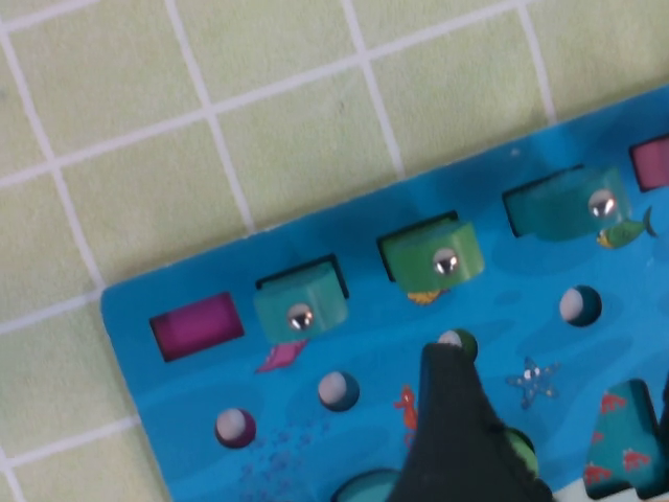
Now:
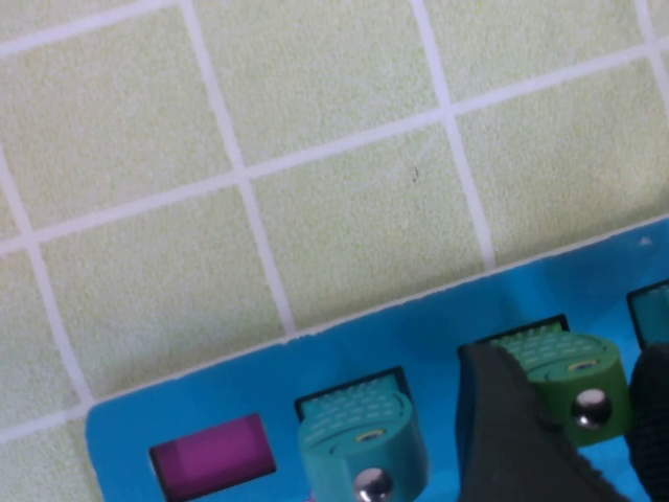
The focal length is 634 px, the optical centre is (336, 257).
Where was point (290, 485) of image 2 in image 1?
[254, 342]
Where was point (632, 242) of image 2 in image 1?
[505, 153]
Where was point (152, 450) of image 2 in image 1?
[151, 320]
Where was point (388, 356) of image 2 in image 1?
[323, 244]
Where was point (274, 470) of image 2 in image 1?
[243, 334]
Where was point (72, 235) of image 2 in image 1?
[84, 161]
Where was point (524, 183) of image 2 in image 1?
[424, 111]
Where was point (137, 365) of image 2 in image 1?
[137, 258]
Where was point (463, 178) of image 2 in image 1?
[378, 108]
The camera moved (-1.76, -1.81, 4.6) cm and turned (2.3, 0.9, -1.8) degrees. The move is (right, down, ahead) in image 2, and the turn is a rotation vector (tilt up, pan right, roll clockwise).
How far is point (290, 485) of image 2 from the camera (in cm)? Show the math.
Same point in image 1: (254, 342)
Lens distortion: small
Corrected for the turn = (254, 342) rotated by (-2.3, -0.9, 1.8) degrees = (240, 365)
Disparity in y = 365 − 485 = -120 px
Pixels from centre = 365 − 257 = 108 px
Depth = (focal length × move down − pixels from centre × move ahead) ÷ disparity = (634 × (-1.81) − 108 × 4.6) ÷ (-120) = (-1147.54 − 496.8) ÷ (-120) = -1644.34 ÷ (-120) = 13.7 cm
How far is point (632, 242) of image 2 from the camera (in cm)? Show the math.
Same point in image 1: (505, 153)
Lens distortion: small
Corrected for the turn = (505, 153) rotated by (-2.3, -0.9, 1.8) degrees = (496, 184)
Disparity in x = 496 − 632 = -136 px
Pixels from centre = 496 − 336 = 160 px
Depth = (focal length × move right − pixels from centre × move ahead) ÷ disparity = (634 × (-1.76) − 160 × 4.6) ÷ (-136) = (-1115.84 − 736) ÷ (-136) = -1851.84 ÷ (-136) = 13.6 cm
